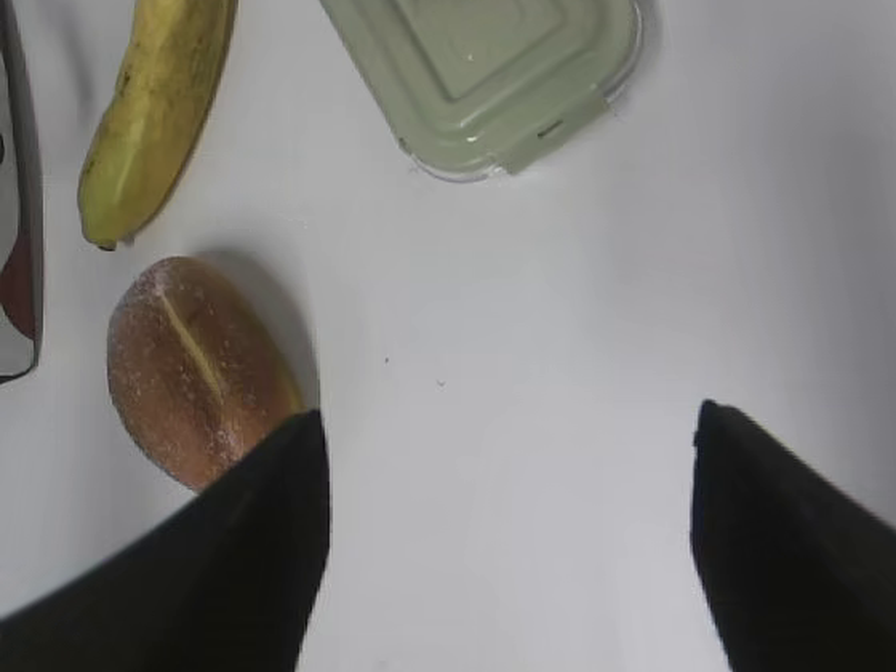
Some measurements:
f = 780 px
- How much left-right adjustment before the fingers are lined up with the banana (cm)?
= 15.9 left
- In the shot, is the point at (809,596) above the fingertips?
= no
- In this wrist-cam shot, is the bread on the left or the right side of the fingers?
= left
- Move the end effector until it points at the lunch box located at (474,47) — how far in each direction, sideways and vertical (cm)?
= 0.9 left, 3.7 up
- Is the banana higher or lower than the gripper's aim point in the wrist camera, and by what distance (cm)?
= 1.0 up
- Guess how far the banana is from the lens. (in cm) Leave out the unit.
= 37.1
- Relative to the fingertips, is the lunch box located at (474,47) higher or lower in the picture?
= higher
